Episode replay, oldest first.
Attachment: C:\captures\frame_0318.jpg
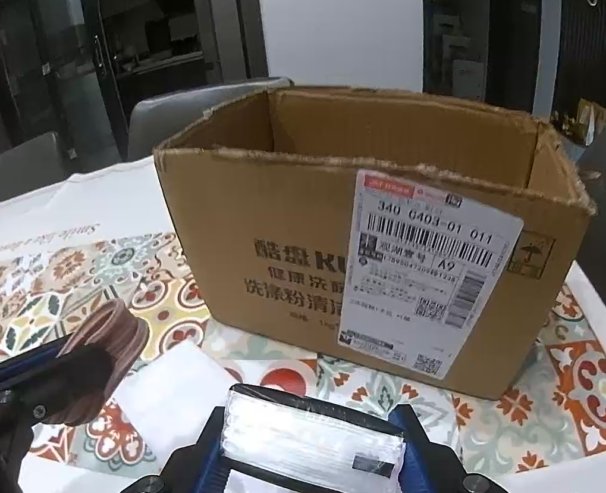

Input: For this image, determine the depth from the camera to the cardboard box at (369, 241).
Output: 17.3cm
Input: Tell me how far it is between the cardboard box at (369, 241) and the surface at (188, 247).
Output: 12.5cm
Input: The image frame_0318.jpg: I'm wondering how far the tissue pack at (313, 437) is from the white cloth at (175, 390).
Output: 17.8cm
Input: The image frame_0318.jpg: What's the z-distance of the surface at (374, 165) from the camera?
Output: 14.9cm
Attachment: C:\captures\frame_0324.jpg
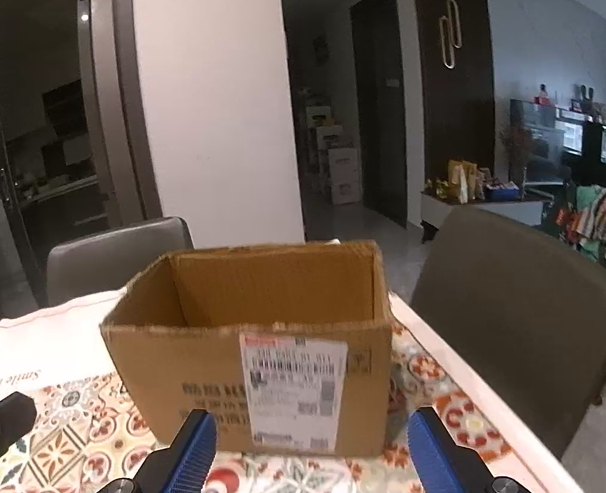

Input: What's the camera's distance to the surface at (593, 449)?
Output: 84.0cm
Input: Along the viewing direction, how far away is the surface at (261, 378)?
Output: 25.4cm
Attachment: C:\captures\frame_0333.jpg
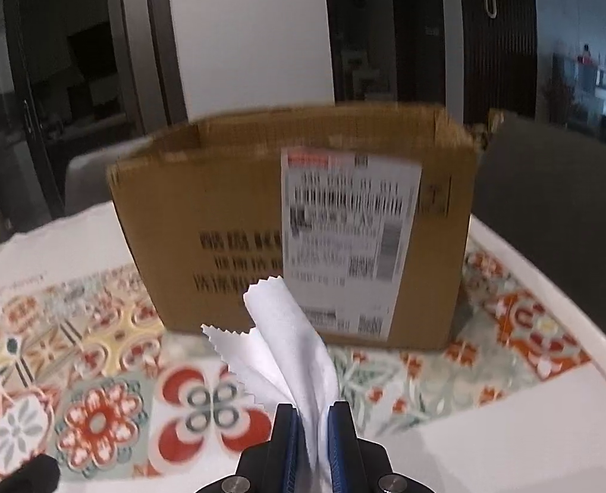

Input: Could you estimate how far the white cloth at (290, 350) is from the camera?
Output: 14.0cm
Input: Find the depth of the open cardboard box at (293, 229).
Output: 21.5cm
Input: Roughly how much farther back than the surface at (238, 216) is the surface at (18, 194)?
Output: 124.5cm
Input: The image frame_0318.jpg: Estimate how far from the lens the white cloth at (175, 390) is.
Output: 23.4cm
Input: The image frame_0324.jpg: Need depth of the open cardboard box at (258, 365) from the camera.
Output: 24.9cm
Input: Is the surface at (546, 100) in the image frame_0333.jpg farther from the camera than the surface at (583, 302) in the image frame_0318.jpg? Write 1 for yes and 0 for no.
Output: 1
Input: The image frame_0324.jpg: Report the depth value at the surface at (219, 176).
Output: 146.6cm
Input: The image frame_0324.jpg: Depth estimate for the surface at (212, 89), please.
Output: 134.0cm
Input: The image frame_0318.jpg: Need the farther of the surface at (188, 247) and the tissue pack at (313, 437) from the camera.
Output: the surface at (188, 247)
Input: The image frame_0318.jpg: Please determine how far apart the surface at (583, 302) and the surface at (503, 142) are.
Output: 16.8cm
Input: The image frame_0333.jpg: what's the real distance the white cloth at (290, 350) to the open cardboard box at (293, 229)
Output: 9.0cm
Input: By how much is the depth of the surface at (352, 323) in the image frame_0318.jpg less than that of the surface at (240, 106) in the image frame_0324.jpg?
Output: 118.0cm
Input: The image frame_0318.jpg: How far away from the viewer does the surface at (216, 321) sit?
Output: 29.0cm
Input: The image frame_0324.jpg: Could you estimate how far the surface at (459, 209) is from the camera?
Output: 55.9cm
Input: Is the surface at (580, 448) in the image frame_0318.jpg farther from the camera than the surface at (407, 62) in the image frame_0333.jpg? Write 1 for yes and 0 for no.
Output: 0
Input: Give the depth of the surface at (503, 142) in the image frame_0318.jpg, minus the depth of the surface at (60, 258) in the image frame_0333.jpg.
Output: -23.8cm
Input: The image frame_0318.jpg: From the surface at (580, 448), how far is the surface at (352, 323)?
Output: 18.1cm
